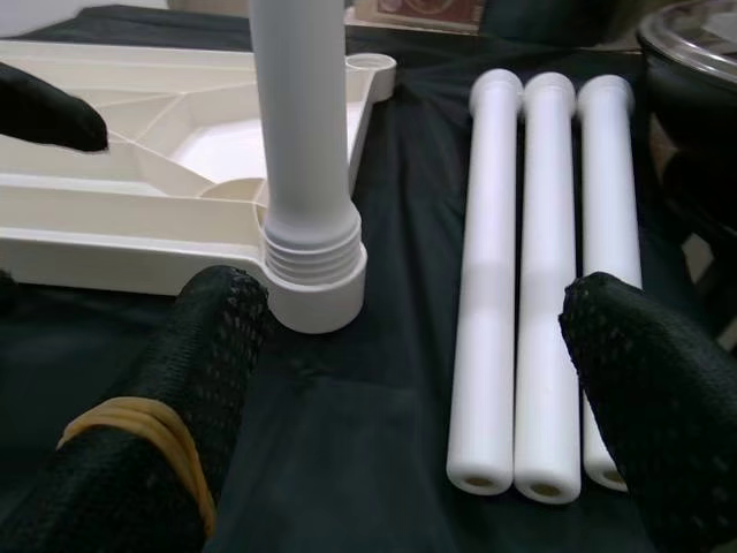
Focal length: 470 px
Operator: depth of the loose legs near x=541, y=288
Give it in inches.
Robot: approximately 10.0 in
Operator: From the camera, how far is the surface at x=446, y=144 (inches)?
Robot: approximately 16.4 in
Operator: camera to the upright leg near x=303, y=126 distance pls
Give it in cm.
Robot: approximately 19.8 cm
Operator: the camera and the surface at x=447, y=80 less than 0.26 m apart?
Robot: no
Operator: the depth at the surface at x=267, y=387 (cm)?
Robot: approximately 23.3 cm
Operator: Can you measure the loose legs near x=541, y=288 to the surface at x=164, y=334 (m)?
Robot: approximately 0.220 m
